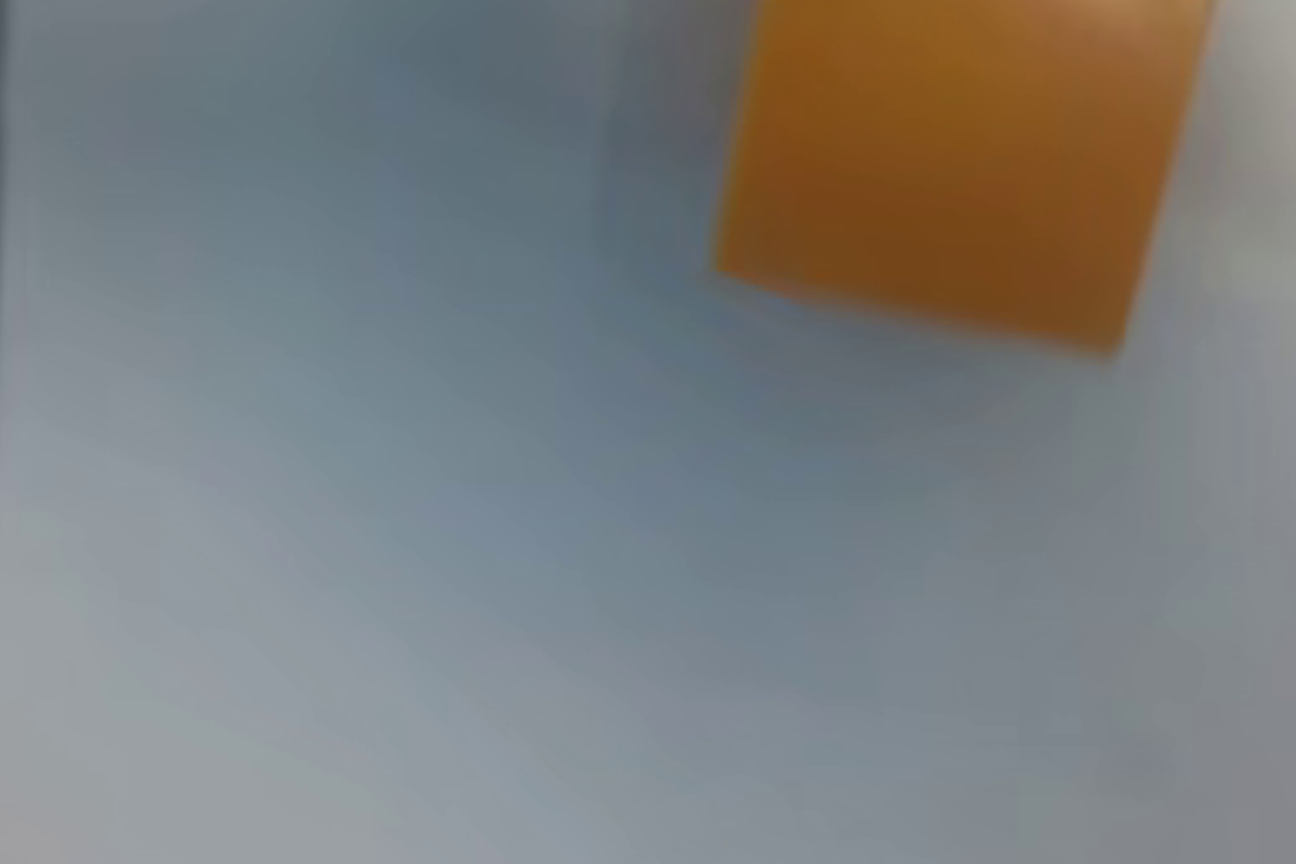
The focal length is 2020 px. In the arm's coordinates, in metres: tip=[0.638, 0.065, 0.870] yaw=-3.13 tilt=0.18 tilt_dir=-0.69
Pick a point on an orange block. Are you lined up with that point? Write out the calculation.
Orange block: at (972, 75)
Going straight down, the gripper lands at: (755, 283)
Error right in the image ≈ 0.021 m
Error up in the image ≈ 0.023 m
Image right, in the arm's axes = (cos(yaw), sin(yaw)) = (cos(-3.13), sin(-3.13)) = (-1.000, -0.012)
Image up, in the arm's axes = (-sin(yaw), cos(yaw)) = (0.012, -1.000)
Move = error right * image right + error up * image up = 0.021 * (-1.000, -0.012) + 0.023 * (0.012, -1.000) = (-0.021, -0.023) m
Goal = tip + move = (0.638, 0.065) + (-0.021, -0.023) = (0.617, 0.042) m
Length of the move = sqrt((-0.021)^2 + (-0.023)^2) = 0.031 m
Lined up (within 0.02 m)? 0.031 >= 0.02, so no
